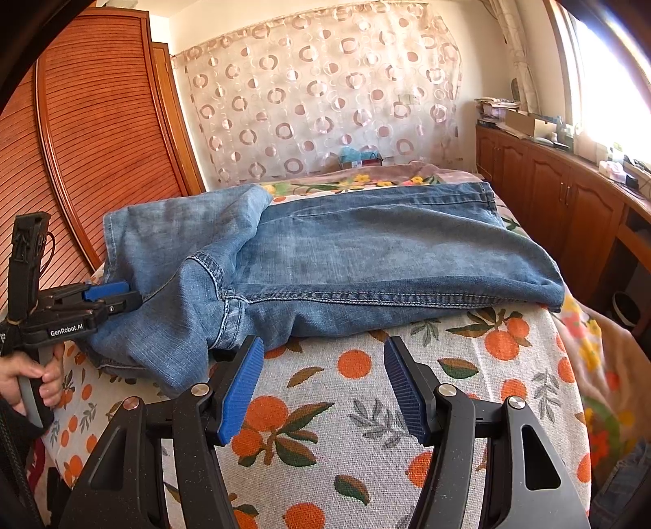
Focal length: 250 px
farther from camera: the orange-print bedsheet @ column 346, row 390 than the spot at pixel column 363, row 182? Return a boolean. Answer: False
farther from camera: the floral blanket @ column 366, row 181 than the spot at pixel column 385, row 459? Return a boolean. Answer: True
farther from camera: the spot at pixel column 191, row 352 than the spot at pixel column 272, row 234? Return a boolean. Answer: False
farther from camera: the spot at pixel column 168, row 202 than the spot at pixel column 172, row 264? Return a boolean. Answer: True
